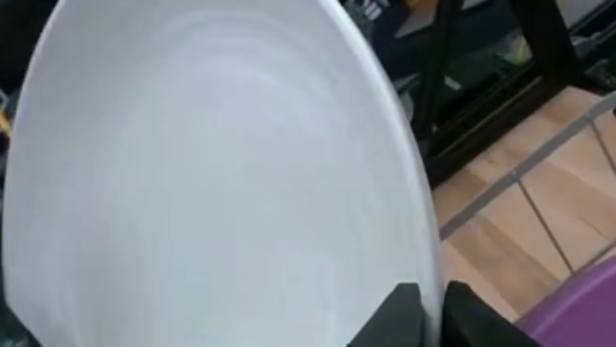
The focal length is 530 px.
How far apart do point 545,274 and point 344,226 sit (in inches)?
13.82

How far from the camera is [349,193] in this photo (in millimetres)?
135

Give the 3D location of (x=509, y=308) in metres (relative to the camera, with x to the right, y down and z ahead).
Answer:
(0.171, 0.114, 0.420)

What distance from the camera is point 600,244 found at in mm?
408

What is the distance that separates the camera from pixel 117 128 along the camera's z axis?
0.202m

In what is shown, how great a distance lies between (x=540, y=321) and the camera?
6.92 inches

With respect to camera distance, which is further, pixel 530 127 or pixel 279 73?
pixel 530 127

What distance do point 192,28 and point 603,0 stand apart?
0.657 metres

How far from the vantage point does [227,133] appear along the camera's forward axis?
0.169m

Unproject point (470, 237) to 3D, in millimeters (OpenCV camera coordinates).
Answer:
(167, 65, 519)

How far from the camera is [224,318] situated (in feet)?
0.563

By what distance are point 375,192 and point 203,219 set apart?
0.237 ft

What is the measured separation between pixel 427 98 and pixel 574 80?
0.611 feet

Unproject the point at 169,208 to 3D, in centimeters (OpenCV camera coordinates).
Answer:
(-4.7, 1.2, 18.6)

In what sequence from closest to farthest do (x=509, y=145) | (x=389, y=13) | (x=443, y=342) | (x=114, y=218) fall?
(x=443, y=342) < (x=114, y=218) < (x=509, y=145) < (x=389, y=13)

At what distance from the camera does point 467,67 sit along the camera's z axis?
75.1cm

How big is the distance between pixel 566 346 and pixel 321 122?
12.5 centimetres

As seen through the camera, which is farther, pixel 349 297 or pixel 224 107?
pixel 224 107

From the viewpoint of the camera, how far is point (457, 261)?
19.80 inches

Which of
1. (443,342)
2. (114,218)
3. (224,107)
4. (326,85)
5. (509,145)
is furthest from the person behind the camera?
(509,145)

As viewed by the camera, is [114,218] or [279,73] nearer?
[279,73]

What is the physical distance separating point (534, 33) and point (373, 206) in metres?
0.529

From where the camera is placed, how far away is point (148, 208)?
192mm
